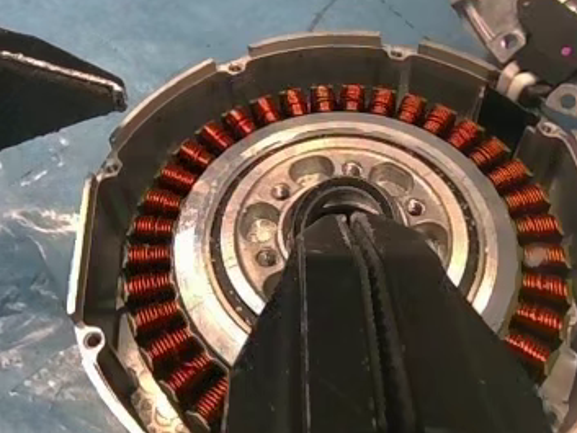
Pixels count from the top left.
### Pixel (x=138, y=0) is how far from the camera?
about 20.2 cm

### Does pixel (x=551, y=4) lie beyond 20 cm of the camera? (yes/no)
no

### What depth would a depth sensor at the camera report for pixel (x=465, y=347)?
about 6.9 cm

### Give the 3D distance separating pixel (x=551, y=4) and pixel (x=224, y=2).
about 10.8 cm

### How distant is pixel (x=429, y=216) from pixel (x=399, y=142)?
about 1.8 cm

